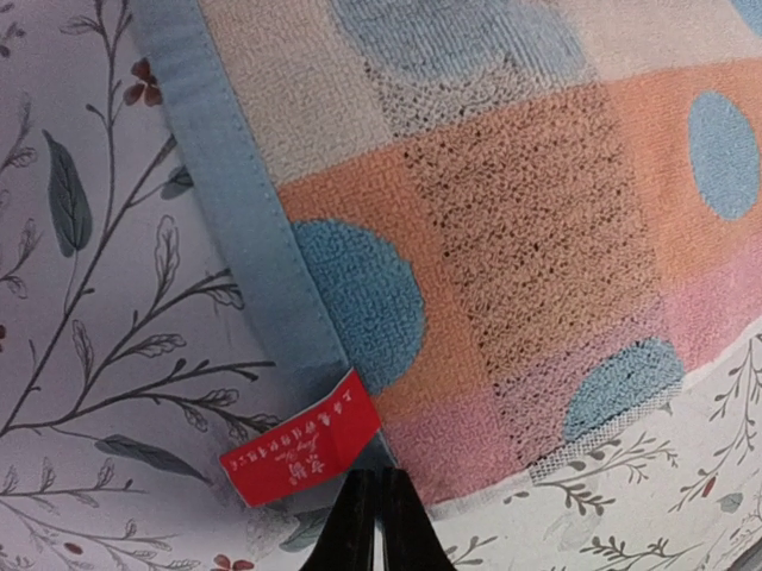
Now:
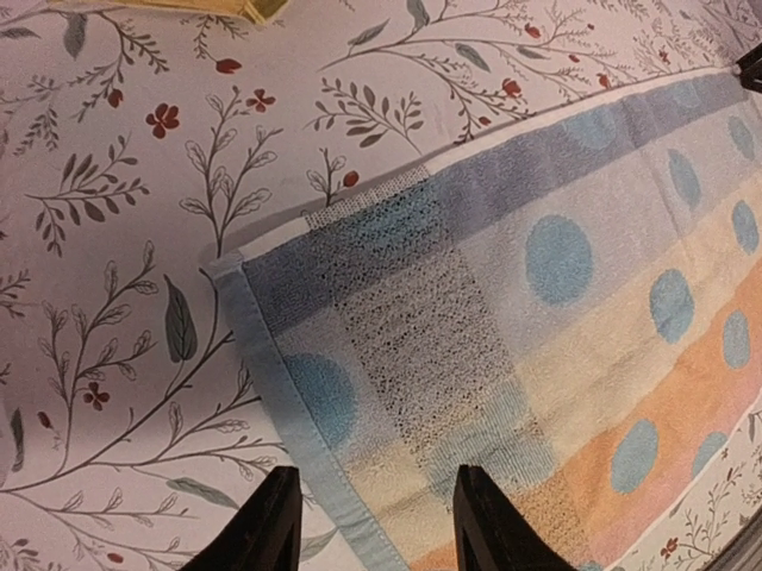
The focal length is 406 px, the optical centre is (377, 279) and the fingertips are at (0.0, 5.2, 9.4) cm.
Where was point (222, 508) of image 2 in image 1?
[175, 476]
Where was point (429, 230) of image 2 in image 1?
out of view
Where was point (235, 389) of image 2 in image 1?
[153, 283]
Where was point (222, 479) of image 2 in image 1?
[164, 433]
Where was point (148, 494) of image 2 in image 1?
[80, 463]
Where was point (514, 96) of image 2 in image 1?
out of view
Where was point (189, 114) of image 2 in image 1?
out of view
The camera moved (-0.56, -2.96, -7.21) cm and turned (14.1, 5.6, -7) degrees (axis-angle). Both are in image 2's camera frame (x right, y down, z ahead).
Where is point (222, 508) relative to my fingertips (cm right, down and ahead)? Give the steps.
Match in image 1: (175, 476)
Lens distortion: large, but it has little effect on this depth
With the camera's turn undone = (175, 476) rotated by (-14.1, -5.6, 7) degrees = (46, 601)
Parallax in x = 46 - 222 = -176 px
Pixels from centre = 46 - 377 = -331 px
Depth = (focal length × move right - pixels from centre × move ahead) / parallax = (406 × (-0.56) - (-331) × (-7.21)) / (-176) = (-227.36 - 2386.51) / (-176) = -2613.87 / (-176) = 14.9 cm
Right of the camera ≈ -6.8 cm
Down from the camera ≈ 10.0 cm
From the fingertips = (right, down, depth) - fingertips = (-6.8, 10.0, 14.9) - (0.0, 5.2, 9.4) = (-6.8, 4.8, 5.5) cm
Between the fingers? no
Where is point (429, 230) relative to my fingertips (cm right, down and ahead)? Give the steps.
Match in image 1: out of view, so can't triangulate
Depth by eye ≈ 17.4 cm
Right of the camera = (x - centre x) × depth / focal length = (429 - 377) × 17.4 / 406 = 2.2 cm
Down from the camera = (y - centre y) × depth / focal length = (230 - 279) × 17.4 / 406 = -2.1 cm
From the fingertips = (right, down, depth) - fingertips = (2.2, -2.1, 17.4) - (0.0, 5.2, 9.4) = (2.2, -7.3, 8.0) cm
Between the fingers? no
